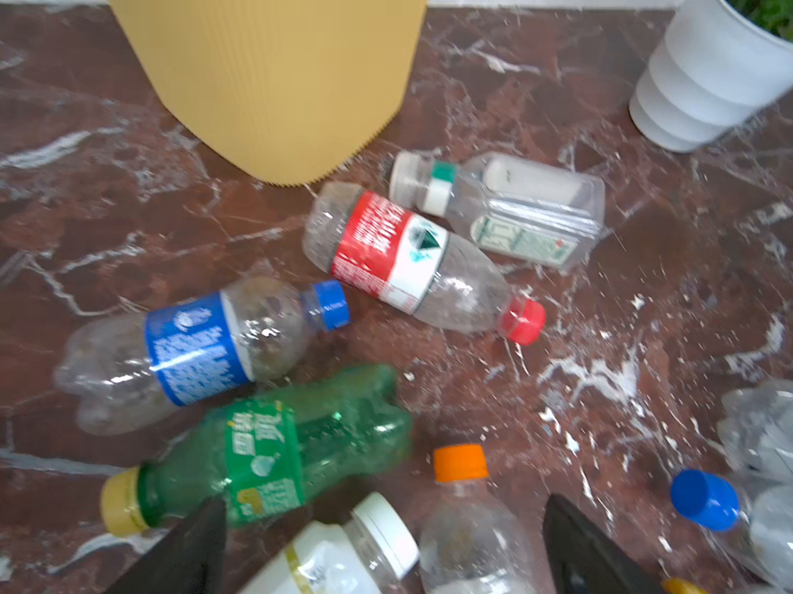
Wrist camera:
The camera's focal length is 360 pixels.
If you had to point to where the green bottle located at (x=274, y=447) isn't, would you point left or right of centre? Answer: Right
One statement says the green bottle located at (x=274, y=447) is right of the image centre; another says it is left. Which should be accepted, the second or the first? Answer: The second
